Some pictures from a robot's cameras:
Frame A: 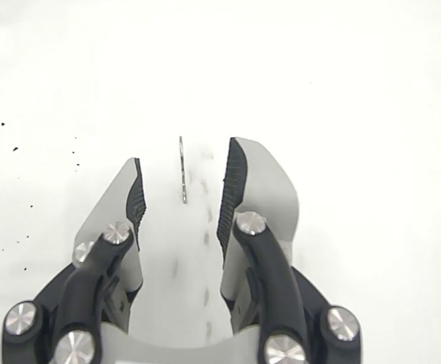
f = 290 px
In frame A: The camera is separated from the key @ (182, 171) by one hundred seventy-one millimetres.
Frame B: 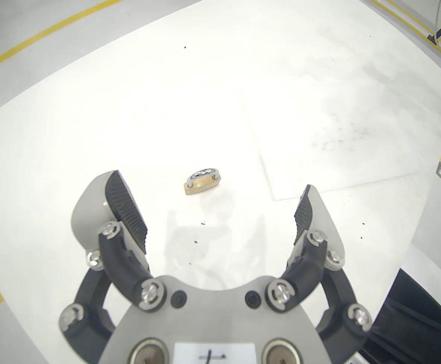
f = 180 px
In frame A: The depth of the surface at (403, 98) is two hundred five millimetres.
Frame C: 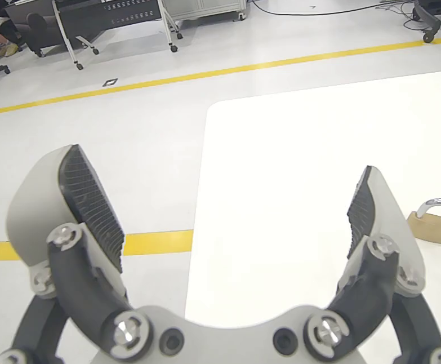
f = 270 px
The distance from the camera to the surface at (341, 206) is three hundred twenty-one millimetres.
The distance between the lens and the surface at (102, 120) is one thousand nine hundred fifty-eight millimetres.
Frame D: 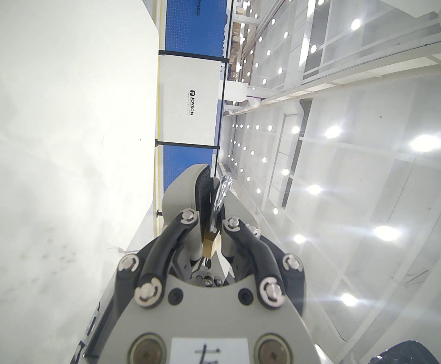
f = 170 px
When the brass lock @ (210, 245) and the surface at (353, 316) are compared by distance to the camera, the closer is the brass lock @ (210, 245).
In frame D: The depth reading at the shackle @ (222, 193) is one hundred eleven millimetres.
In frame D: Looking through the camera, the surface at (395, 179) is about three thousand three hundred three millimetres away.
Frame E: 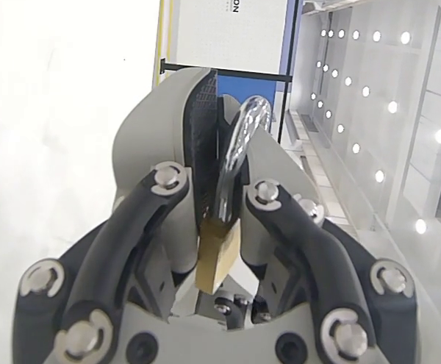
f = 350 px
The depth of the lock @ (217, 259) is one hundred twenty-three millimetres.
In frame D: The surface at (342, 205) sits four thousand one hundred seventy-three millimetres from the camera.
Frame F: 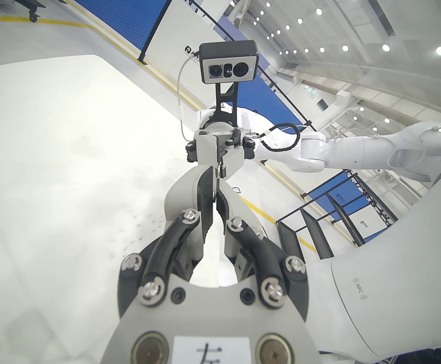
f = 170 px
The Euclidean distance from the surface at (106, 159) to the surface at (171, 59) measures two thousand nine hundred thirty millimetres.
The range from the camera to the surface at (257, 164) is three thousand five hundred thirty millimetres.
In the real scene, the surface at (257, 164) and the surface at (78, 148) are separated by three thousand four hundred fifty-six millimetres, point to point.
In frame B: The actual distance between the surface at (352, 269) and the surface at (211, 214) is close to two hundred twelve millimetres.
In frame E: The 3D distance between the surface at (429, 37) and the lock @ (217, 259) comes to five thousand seven hundred forty-four millimetres.
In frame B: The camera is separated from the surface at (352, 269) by two hundred thirty-nine millimetres.
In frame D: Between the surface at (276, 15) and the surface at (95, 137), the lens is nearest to the surface at (95, 137).
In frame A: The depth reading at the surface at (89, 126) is one hundred seventy-one millimetres.
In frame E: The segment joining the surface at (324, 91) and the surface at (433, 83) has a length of two thousand three hundred fifty-six millimetres.
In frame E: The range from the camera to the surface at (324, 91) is six thousand seven hundred ninety-one millimetres.
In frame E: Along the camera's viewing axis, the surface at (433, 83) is four thousand six hundred sixty-five millimetres out.
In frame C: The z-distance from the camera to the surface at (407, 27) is two thousand fourteen millimetres.
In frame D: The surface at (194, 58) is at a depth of two thousand five hundred seventeen millimetres.
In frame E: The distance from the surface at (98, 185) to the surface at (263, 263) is four hundred twenty-eight millimetres.
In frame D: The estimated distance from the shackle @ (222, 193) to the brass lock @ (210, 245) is thirty-eight millimetres.
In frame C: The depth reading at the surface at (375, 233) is eighty-eight millimetres.
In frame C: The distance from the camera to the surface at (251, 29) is two thousand five hundred thirty-two millimetres.
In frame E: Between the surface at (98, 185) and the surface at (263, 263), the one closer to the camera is the surface at (263, 263).
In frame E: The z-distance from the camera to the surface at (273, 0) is two thousand six hundred seventy-four millimetres.
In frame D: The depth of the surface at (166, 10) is two thousand two hundred eighteen millimetres.
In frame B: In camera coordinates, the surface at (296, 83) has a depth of three hundred twelve millimetres.
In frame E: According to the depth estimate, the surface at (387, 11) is five thousand four hundred thirty-one millimetres from the camera.
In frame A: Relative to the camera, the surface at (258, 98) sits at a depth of one hundred ninety millimetres.
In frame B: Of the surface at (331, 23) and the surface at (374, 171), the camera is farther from the surface at (331, 23).
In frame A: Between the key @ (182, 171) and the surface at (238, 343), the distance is one hundred eighteen millimetres.
